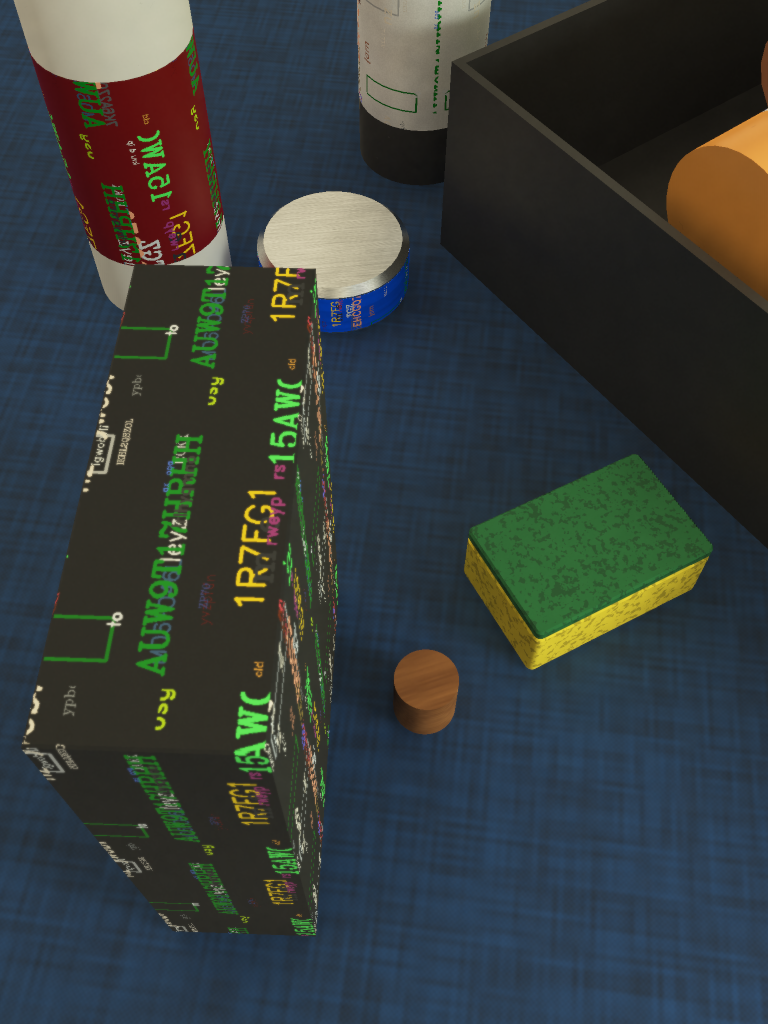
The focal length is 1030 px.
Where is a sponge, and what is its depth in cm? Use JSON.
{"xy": [584, 559], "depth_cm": 45.5}
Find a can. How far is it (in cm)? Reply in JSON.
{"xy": [342, 255], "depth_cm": 56.3}
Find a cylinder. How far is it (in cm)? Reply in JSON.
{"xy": [425, 691], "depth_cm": 43.1}
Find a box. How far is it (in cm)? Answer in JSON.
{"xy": [202, 604], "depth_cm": 25.3}
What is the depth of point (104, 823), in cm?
28.3
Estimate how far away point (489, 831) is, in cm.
42.7
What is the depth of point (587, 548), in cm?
45.8
